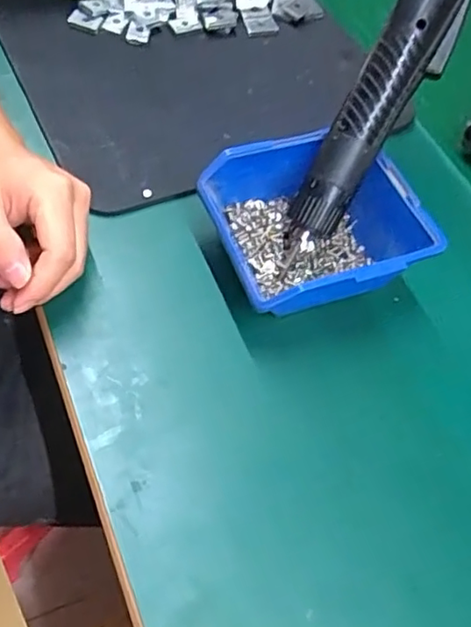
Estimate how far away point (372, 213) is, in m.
0.362
